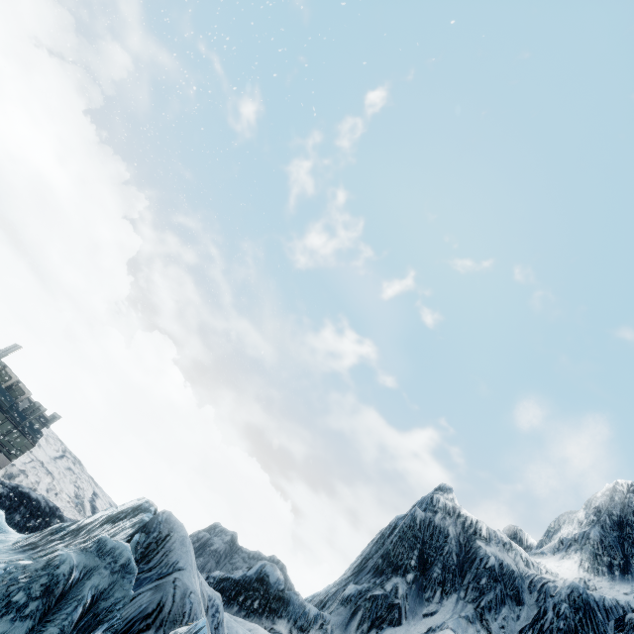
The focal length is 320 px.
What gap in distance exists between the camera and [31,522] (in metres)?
18.8

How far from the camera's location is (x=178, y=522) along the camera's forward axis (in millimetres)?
6895

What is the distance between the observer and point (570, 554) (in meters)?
21.1

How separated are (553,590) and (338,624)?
11.8 m

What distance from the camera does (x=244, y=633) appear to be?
9.16 metres

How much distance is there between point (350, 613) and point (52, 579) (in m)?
16.3

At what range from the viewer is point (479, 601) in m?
15.7

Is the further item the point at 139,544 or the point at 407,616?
the point at 407,616

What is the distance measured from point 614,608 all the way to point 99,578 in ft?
75.3

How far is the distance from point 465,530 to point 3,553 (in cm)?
2335

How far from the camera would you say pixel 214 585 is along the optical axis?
14062 mm

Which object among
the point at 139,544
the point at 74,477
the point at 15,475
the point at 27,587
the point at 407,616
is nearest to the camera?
the point at 27,587

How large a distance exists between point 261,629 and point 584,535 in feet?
76.1

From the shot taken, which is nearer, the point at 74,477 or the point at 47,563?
the point at 47,563

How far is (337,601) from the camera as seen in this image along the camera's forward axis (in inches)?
637

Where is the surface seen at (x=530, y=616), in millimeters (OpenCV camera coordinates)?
(10370, 14556, 15398)

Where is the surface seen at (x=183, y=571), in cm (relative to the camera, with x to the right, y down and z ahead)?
(-237, 452, 563)

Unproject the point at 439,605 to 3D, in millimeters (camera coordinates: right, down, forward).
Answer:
(6094, 14383, 15789)

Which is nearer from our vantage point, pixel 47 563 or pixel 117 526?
pixel 47 563

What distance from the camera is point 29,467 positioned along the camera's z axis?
3422cm

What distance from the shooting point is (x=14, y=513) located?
18094 mm

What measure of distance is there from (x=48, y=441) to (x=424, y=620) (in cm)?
5498

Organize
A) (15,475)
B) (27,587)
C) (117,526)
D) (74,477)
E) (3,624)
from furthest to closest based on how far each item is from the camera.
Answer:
(74,477)
(15,475)
(117,526)
(27,587)
(3,624)
